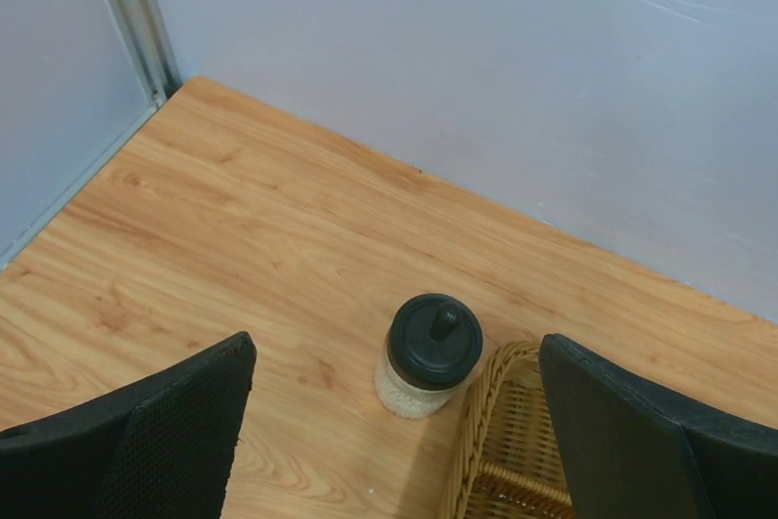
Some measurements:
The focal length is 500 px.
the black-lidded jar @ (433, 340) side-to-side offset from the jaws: Right: 2.0cm.
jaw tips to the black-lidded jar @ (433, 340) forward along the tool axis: 9.3cm.
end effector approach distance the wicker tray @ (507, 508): 2.7cm.
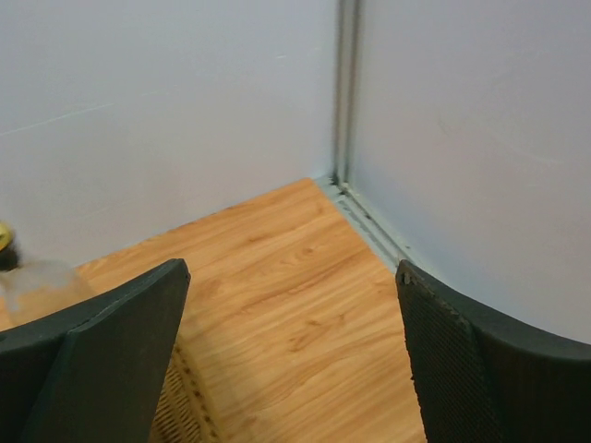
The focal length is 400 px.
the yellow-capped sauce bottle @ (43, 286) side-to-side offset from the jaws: Left: 21.2cm.
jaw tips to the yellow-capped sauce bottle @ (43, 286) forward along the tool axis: 8.9cm.
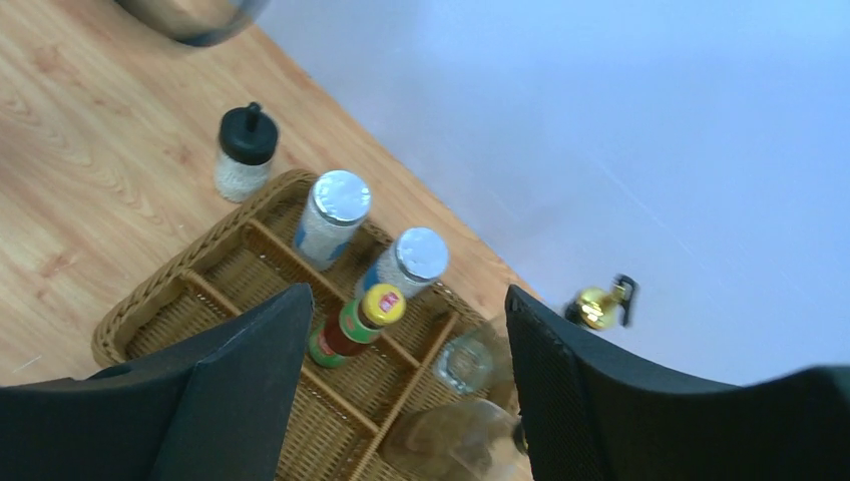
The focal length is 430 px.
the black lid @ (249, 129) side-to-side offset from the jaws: Left: 17.9cm.
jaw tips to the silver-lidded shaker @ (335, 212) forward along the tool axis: 20.2cm.
